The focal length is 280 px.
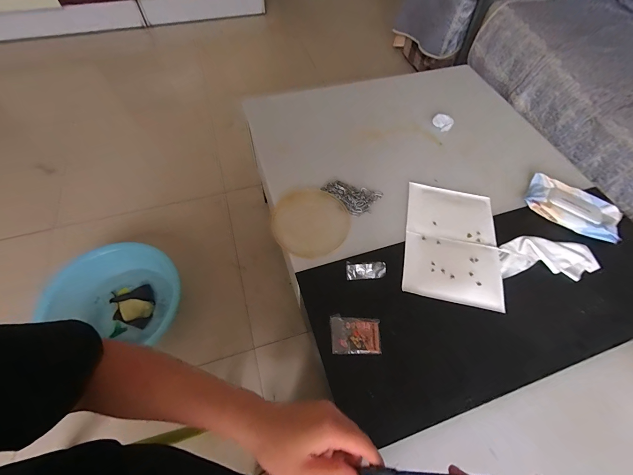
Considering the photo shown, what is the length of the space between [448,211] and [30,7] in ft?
7.81

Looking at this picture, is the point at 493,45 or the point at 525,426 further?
the point at 493,45

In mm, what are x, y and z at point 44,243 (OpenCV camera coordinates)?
(-1055, 25, 1096)

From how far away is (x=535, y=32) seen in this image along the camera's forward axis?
0.91 m

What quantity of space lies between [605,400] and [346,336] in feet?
1.27

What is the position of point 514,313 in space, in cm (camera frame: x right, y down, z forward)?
(33.1, 12.7, 47.2)

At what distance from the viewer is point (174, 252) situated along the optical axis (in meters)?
1.05

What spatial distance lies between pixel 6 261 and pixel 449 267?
1494 millimetres

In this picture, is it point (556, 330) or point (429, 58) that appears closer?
point (556, 330)

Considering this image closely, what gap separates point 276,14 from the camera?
5.260 ft

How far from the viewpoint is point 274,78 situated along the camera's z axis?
7.528 ft

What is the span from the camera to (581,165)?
84.0 cm

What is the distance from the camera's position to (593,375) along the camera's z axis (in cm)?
42.9

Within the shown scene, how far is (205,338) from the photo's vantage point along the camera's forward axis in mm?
856

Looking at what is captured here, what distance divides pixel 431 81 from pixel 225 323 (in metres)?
0.91

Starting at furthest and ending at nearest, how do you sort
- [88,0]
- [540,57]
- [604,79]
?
[88,0] > [540,57] > [604,79]

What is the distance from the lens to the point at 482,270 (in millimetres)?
501

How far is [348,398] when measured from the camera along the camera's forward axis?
0.42 metres

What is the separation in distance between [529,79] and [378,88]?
600mm

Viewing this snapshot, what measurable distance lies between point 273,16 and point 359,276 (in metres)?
1.76

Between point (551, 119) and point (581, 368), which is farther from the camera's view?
point (551, 119)

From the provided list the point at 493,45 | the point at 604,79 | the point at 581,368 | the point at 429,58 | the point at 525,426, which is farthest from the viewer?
the point at 429,58

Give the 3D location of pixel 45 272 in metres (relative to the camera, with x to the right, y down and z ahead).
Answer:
(-1.066, 0.137, 1.109)
